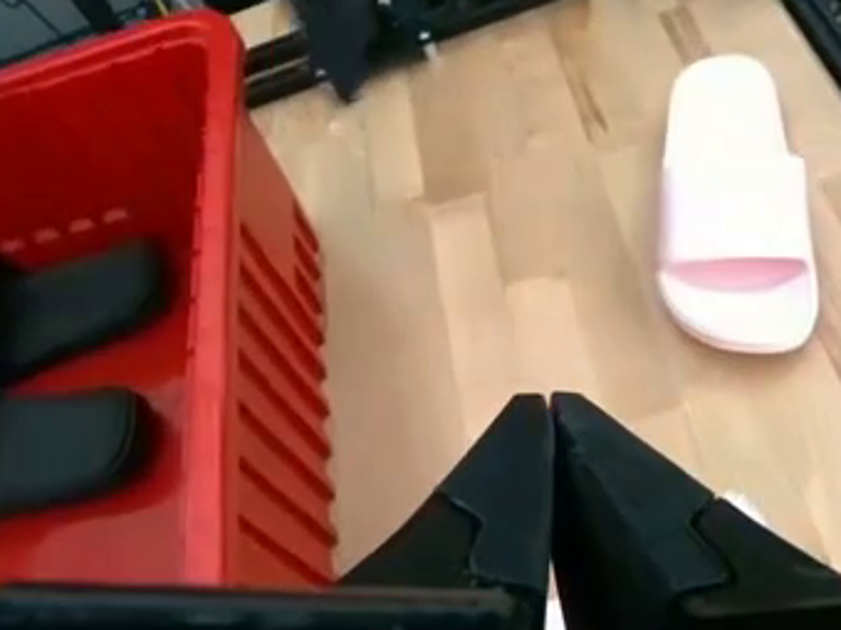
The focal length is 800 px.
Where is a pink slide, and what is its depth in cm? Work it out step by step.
Pixel: (735, 263)
Opposite edges: (664, 203), (805, 203)
Apparent size = 805 - 664 = 141 px
Physical size ≈ 8.7 cm
Distance = focal length * physical size / apparent size = 800 * 8.7 / 141 = 49.4 cm
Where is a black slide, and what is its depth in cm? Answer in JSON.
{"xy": [16, 319], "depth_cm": 67.6}
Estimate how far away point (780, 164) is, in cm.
51.2
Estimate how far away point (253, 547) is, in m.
0.394
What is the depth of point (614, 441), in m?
0.090
